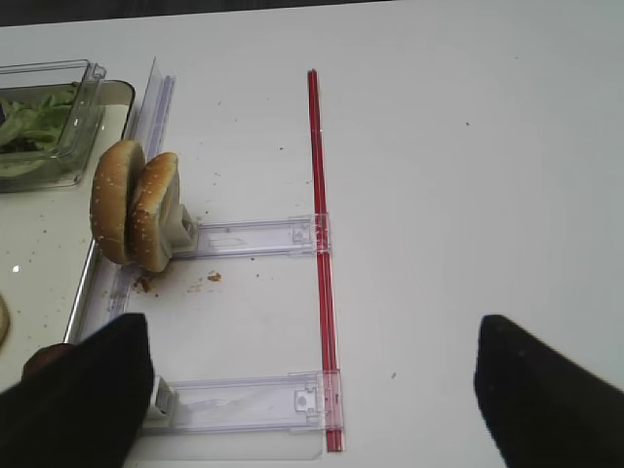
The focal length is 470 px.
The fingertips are 0.220 m off the tabletop.
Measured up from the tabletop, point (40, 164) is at 0.025 m.
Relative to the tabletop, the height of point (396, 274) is 0.000 m.
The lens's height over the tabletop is 0.335 m.
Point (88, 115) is 0.022 m above the tabletop.
